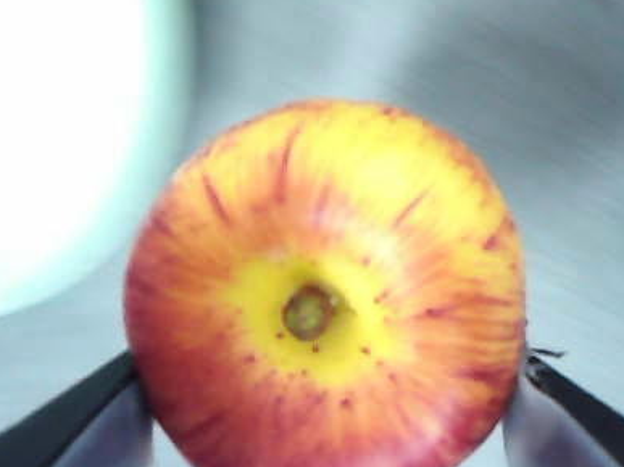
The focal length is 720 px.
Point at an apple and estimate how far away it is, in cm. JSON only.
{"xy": [328, 319], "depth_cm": 11.0}
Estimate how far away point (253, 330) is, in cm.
11.0
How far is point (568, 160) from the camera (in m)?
0.23
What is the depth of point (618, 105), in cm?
22.6
